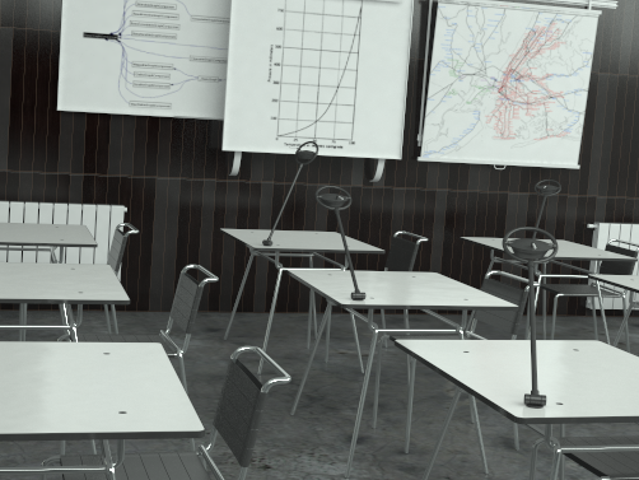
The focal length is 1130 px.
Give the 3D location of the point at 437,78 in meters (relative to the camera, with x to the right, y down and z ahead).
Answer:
(0.79, -1.08, 7.53)

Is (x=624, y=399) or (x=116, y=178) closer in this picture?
(x=624, y=399)

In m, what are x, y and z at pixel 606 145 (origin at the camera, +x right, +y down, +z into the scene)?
(2.05, -0.67, 8.03)

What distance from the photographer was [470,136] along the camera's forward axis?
768 cm

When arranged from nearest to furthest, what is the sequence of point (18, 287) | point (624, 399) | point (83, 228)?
point (624, 399)
point (18, 287)
point (83, 228)

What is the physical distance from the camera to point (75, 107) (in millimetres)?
7029

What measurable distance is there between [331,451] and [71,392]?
207cm

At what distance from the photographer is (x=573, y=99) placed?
25.6 ft

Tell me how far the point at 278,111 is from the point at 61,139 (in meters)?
1.36

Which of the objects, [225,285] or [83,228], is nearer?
[83,228]

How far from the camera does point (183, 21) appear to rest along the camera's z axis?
7140 millimetres

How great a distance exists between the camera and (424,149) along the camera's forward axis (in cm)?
761

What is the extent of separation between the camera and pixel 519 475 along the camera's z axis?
4.34 meters

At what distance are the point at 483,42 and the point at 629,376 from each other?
4.76m

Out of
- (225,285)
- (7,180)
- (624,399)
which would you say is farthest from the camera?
(225,285)

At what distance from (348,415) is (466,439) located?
1.87 ft

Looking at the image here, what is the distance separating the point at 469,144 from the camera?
7.69 m

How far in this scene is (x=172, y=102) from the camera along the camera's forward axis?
283 inches

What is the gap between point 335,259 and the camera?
7.63 m

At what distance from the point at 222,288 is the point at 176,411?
4988 millimetres

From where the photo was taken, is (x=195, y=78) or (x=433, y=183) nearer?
(x=195, y=78)

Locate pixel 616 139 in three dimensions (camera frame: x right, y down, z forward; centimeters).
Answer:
(213, -72, 805)

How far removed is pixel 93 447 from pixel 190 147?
140 inches
